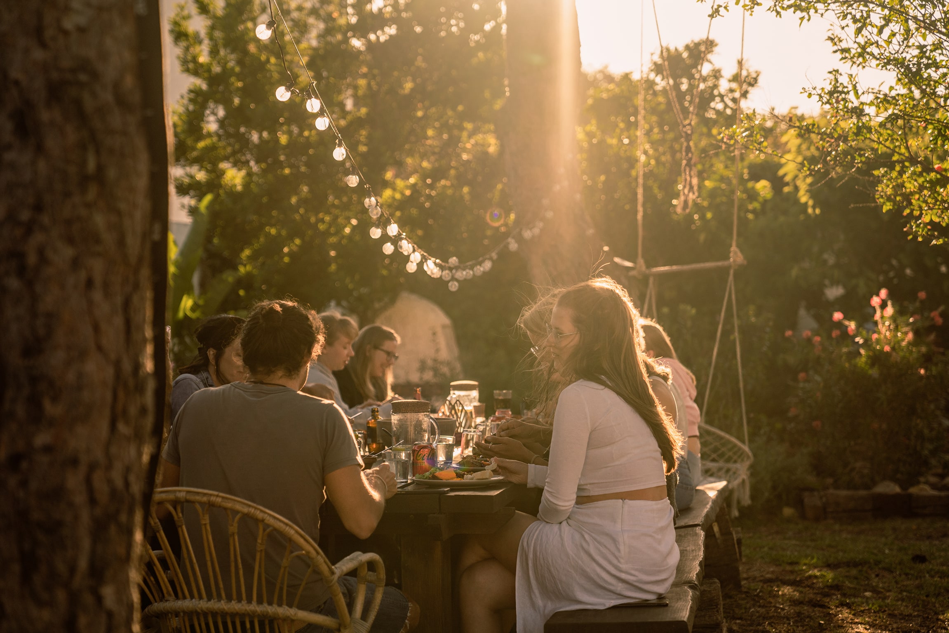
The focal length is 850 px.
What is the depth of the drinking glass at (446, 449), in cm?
397.5
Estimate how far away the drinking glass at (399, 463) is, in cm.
346.9
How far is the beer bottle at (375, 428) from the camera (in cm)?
417.2
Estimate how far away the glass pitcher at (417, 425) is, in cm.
390.4
